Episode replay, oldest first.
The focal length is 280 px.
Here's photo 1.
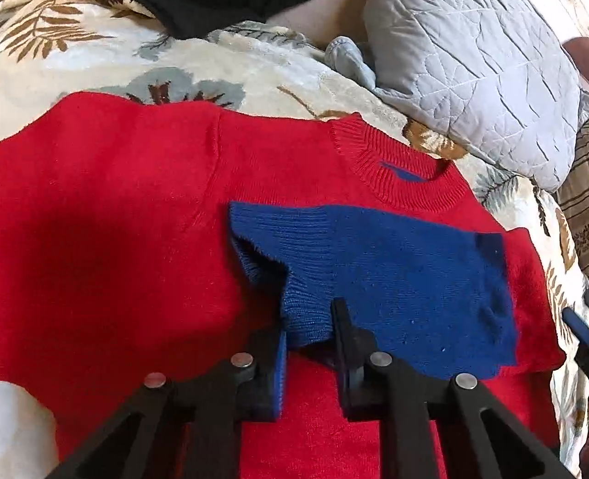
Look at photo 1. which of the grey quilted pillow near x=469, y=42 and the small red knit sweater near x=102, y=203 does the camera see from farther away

I'd go with the grey quilted pillow.

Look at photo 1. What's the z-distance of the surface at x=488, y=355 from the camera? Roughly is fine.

16 cm.

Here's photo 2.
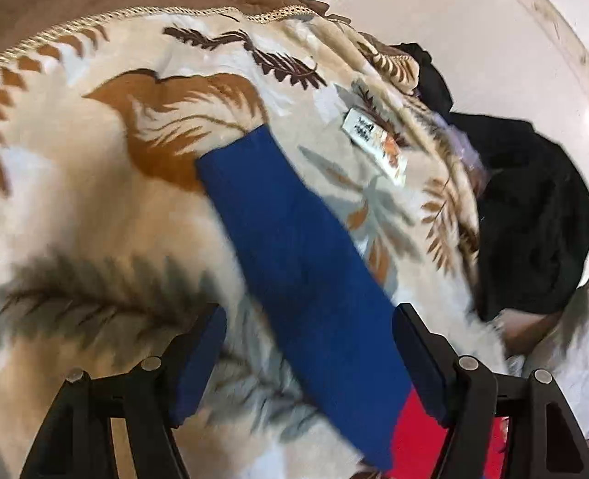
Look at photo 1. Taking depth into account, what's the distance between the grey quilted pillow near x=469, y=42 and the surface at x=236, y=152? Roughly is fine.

Roughly 31 cm.

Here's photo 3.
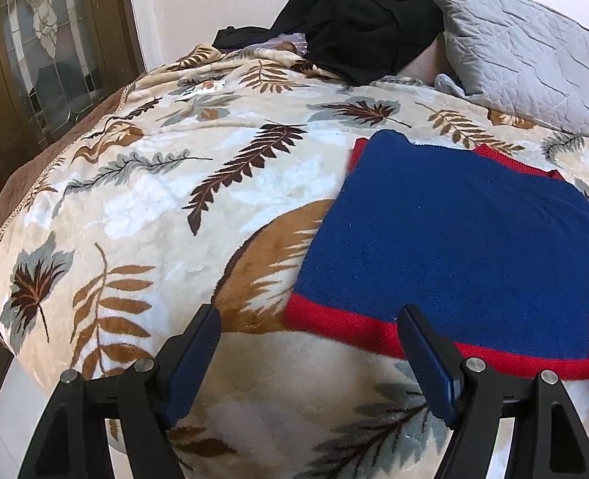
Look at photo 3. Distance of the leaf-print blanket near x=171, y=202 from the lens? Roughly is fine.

Around 26 cm.

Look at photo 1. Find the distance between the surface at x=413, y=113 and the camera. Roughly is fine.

The surface at x=413, y=113 sits about 27 cm away.

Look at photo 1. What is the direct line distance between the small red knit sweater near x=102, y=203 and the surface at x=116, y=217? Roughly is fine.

They're about 1 cm apart.

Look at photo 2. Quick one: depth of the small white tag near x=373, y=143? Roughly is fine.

Roughly 31 cm.

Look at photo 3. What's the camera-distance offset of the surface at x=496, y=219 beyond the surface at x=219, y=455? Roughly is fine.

That's about 6 cm.

